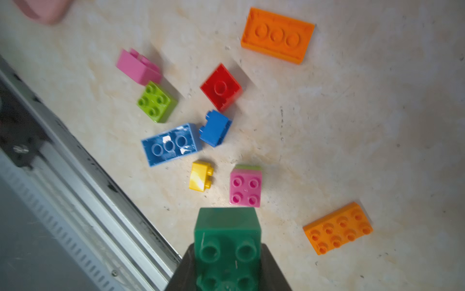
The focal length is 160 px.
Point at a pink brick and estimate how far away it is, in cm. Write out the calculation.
Pixel: (133, 64)
Edges: (131, 78), (146, 58)
Size in the image = √((146 − 131)² + (78 − 58)²) = 25 px
Real size ≈ 2.6 cm
Depth = focal length × real size / size in the image = 160 × 2.6 / 25 = 16.6 cm
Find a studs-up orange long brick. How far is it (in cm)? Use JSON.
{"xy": [336, 229], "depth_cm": 17.8}
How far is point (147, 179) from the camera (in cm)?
22.4
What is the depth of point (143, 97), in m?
0.185
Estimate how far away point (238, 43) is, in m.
0.178
